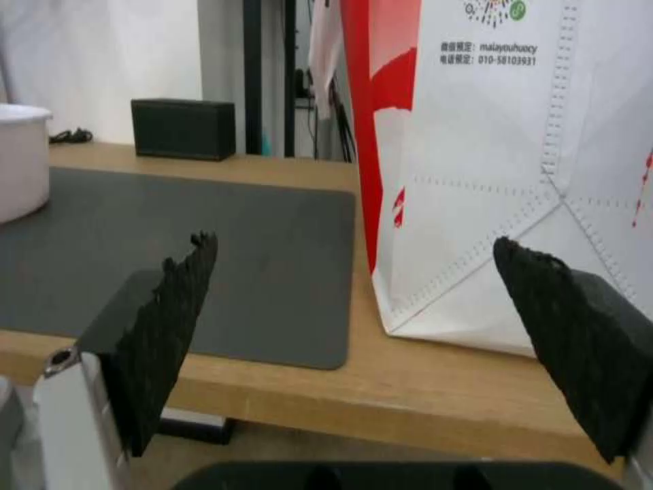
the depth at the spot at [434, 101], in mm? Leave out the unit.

229

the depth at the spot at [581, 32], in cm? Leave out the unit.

19.7

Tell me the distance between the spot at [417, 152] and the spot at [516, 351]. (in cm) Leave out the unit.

13.4

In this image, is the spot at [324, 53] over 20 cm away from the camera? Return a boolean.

true

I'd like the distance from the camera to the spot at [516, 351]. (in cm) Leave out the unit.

24.6

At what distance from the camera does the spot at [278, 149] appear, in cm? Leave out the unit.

145.9

